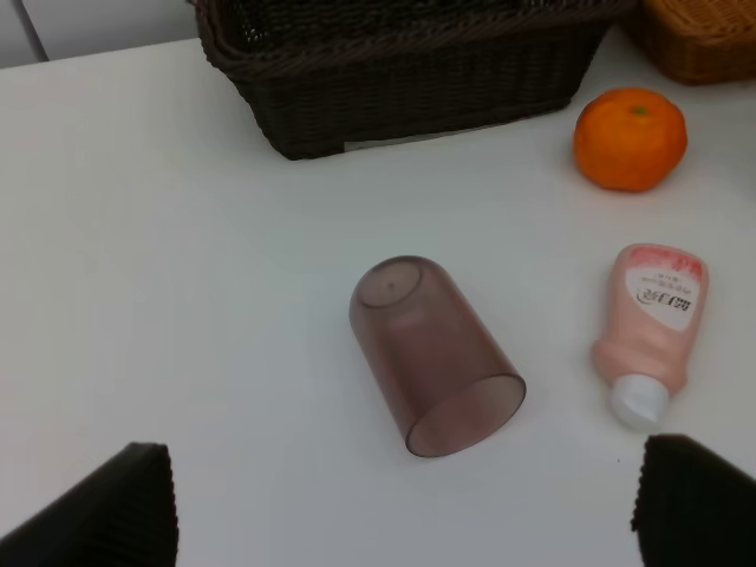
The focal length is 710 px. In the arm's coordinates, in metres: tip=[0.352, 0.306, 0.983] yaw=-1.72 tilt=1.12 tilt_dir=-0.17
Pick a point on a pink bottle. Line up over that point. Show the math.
Pink bottle: at (659, 282)
Going straight down, the gripper lands: below the picture
Offset right in the picture ≈ 0.147 m
Offset up in the picture ≈ 0.188 m
Picture right, in the arm's axes = (cos(yaw), sin(yaw)) = (cos(-1.72), sin(-1.72)) = (-0.149, -0.989)
Picture up, in the arm's axes = (-sin(yaw), cos(yaw)) = (0.989, -0.149)
Move = offset right * picture right + offset up * picture up = 0.147 * (-0.149, -0.989) + 0.188 * (0.989, -0.149) = (0.164, -0.173) m
Target = tip + move = (0.352, 0.306) + (0.164, -0.173) = (0.516, 0.133) m
Length of the move = sqrt(0.164^2 + (-0.173)^2) = 0.238 m
Lined up before moving (within 0.02 m)? 0.238 >= 0.02, so no
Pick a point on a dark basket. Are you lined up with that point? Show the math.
Dark basket: at (332, 73)
Going straight down, the gripper lands: below the picture
Offset right in the picture ≈ -0.028 m
Offset up in the picture ≈ 0.326 m
Picture right, in the arm's axes = (cos(yaw), sin(yaw)) = (cos(-1.72), sin(-1.72)) = (-0.149, -0.989)
Picture up, in the arm's axes = (-sin(yaw), cos(yaw)) = (0.989, -0.149)
Move = offset right * picture right + offset up * picture up = -0.028 * (-0.149, -0.989) + 0.326 * (0.989, -0.149) = (0.327, -0.021) m
Target = tip + move = (0.352, 0.306) + (0.327, -0.021) = (0.679, 0.285) m
Length of the move = sqrt(0.327^2 + (-0.021)^2) = 0.328 m
Lined up (within 0.02 m)? 0.328 >= 0.02, so no
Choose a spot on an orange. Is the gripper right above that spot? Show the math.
Orange: at (631, 136)
Going straight down, the gripper lands: below the picture
Offset right in the picture ≈ 0.155 m
Offset up in the picture ≈ 0.297 m
Picture right, in the arm's axes = (cos(yaw), sin(yaw)) = (cos(-1.72), sin(-1.72)) = (-0.149, -0.989)
Picture up, in the arm's axes = (-sin(yaw), cos(yaw)) = (0.989, -0.149)
Move = offset right * picture right + offset up * picture up = 0.155 * (-0.149, -0.989) + 0.297 * (0.989, -0.149) = (0.271, -0.198) m
Target = tip + move = (0.352, 0.306) + (0.271, -0.198) = (0.623, 0.108) m
Length of the move = sqrt(0.271^2 + (-0.198)^2) = 0.336 m
Lined up (within 0.02 m)? 0.336 >= 0.02, so no
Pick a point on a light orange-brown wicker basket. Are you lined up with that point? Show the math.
Light orange-brown wicker basket: at (699, 41)
Going straight down, the gripper lands: below the picture
Offset right in the picture ≈ 0.209 m
Offset up in the picture ≈ 0.369 m
Picture right, in the arm's axes = (cos(yaw), sin(yaw)) = (cos(-1.72), sin(-1.72)) = (-0.149, -0.989)
Picture up, in the arm's axes = (-sin(yaw), cos(yaw)) = (0.989, -0.149)
Move = offset right * picture right + offset up * picture up = 0.209 * (-0.149, -0.989) + 0.369 * (0.989, -0.149) = (0.334, -0.262) m
Target = tip + move = (0.352, 0.306) + (0.334, -0.262) = (0.686, 0.044) m
Length of the move = sqrt(0.334^2 + (-0.262)^2) = 0.424 m
Lined up (within 0.02 m)? 0.424 >= 0.02, so no
